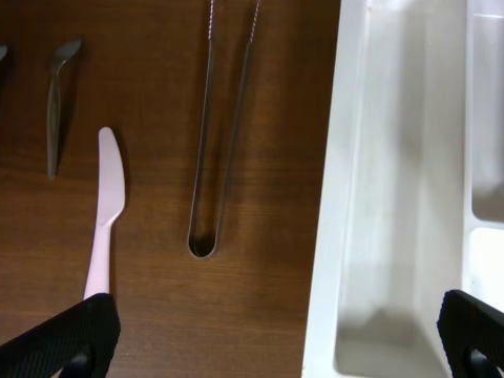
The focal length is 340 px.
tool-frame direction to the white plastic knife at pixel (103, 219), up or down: down
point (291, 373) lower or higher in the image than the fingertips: lower
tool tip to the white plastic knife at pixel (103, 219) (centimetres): 22
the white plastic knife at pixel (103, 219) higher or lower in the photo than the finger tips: higher
